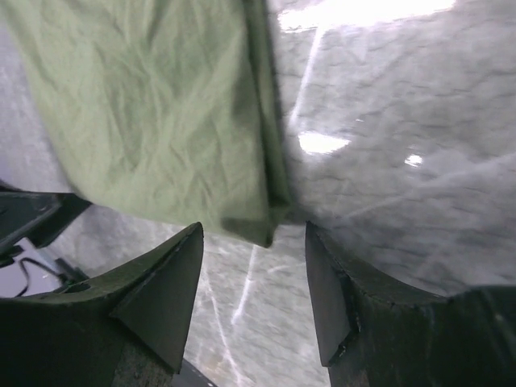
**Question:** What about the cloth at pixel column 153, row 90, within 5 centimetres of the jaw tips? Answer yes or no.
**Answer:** No

